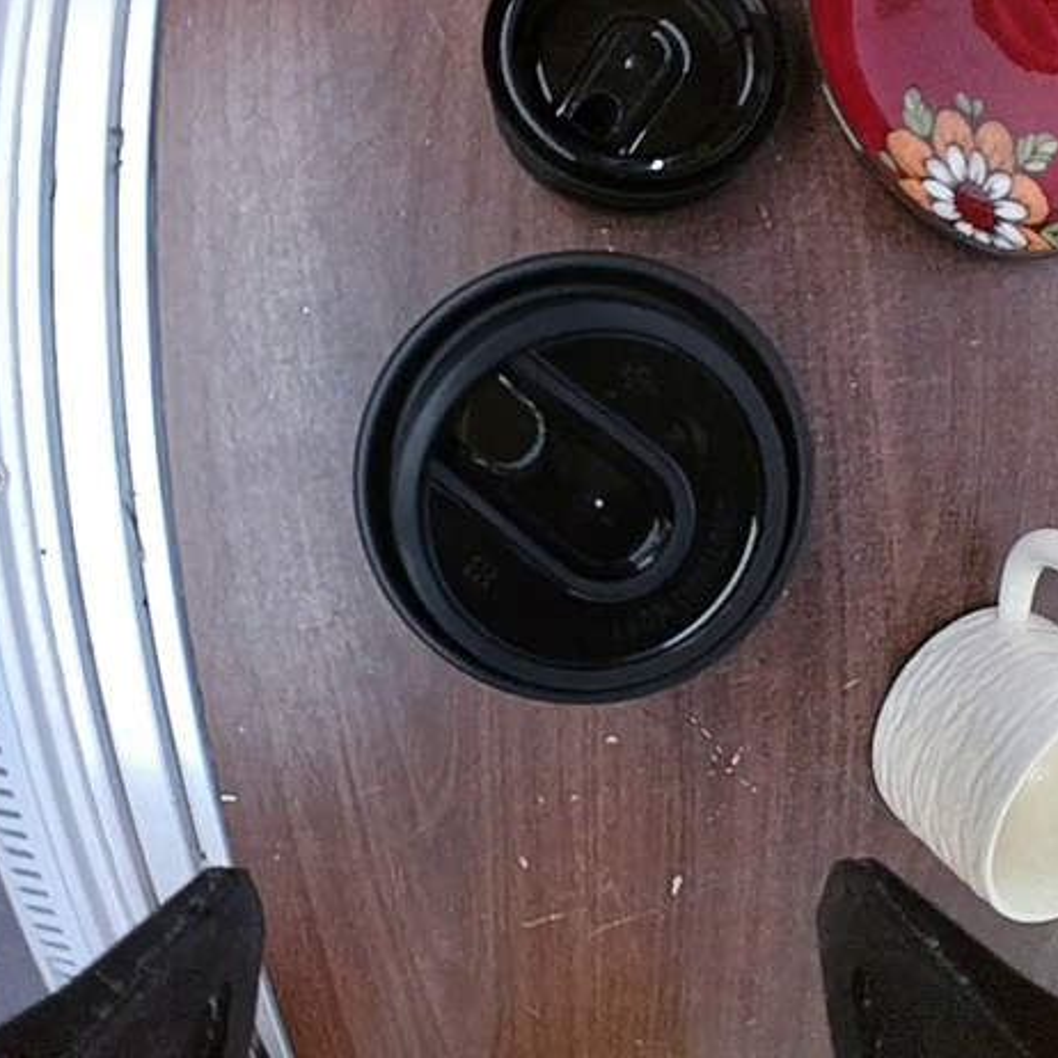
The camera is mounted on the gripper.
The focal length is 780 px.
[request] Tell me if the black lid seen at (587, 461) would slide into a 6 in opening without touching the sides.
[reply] yes
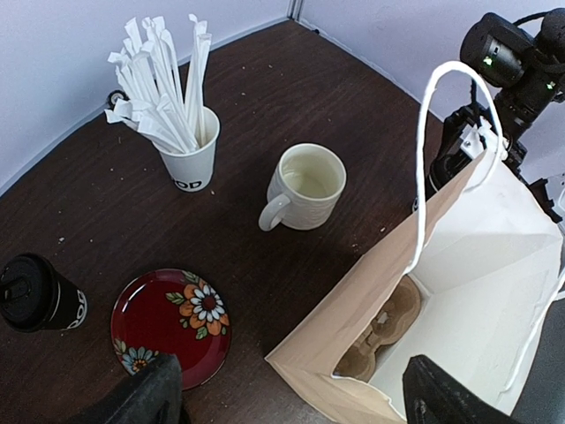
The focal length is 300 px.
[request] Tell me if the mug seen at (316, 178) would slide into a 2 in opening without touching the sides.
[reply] no
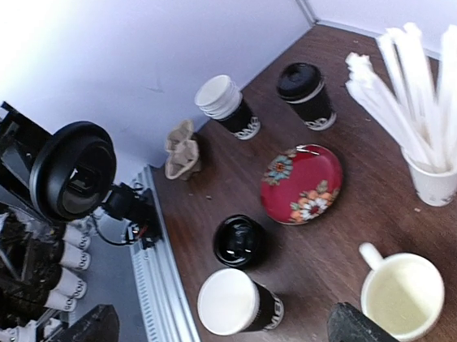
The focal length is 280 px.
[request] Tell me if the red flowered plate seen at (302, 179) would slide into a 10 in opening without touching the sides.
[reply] yes
